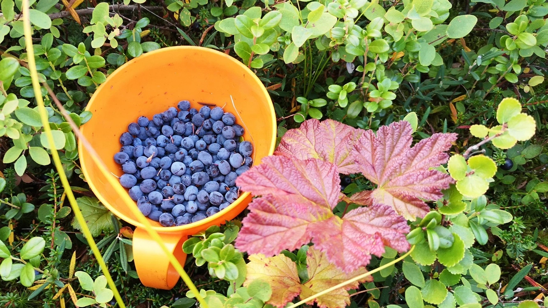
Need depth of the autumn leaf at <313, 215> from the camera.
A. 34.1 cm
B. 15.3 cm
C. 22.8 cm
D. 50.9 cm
C. 22.8 cm
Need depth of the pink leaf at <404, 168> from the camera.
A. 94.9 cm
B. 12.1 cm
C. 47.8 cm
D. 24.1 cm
D. 24.1 cm
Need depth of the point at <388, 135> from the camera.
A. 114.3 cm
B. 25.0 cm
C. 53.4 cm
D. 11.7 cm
B. 25.0 cm
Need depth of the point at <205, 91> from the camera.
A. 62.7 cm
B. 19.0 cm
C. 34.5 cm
C. 34.5 cm
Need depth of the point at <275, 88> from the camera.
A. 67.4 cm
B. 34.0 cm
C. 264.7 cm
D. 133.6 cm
B. 34.0 cm
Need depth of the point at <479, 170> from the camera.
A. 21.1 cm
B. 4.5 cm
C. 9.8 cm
A. 21.1 cm
